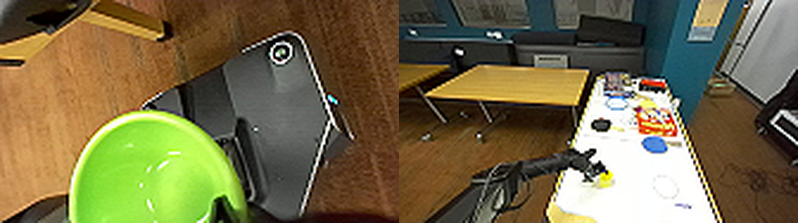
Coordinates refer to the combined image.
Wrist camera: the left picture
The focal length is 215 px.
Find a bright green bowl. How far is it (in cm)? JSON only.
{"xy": [150, 174], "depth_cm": 16.8}
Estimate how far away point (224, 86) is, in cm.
67.2
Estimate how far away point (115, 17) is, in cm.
80.3
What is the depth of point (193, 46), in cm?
101.7
